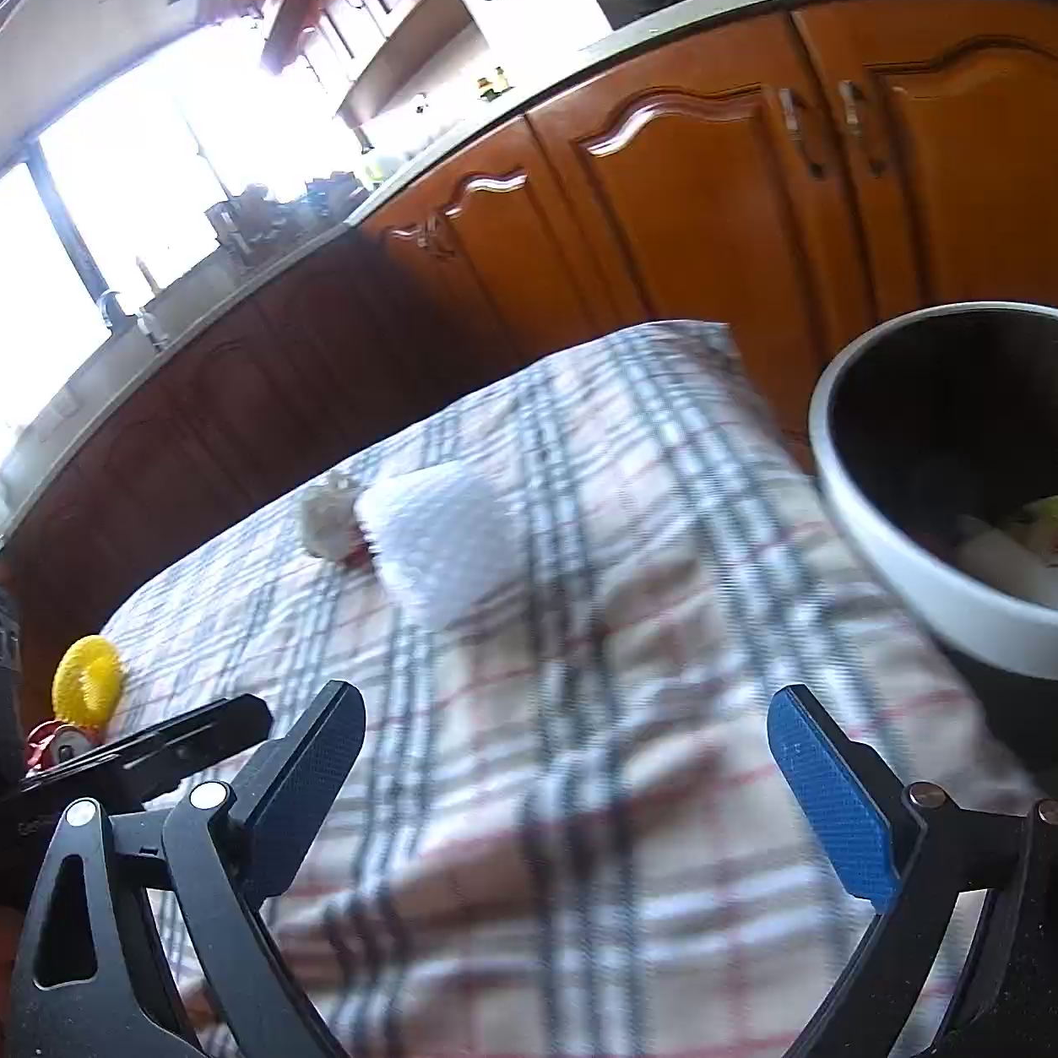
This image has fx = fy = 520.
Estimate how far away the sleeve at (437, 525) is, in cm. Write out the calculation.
Real size ~ 6.6 cm
Opposite edges: (418, 471), (469, 615)
Size in pixels = sqrt((469 - 418)**2 + (615 - 471)**2) = 153 px
Depth = focal length * real size / size in pixels = 520 * 6.6 / 153 = 22.4 cm
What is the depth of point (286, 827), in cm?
6.9
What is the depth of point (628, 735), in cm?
15.5
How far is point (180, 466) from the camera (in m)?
1.18
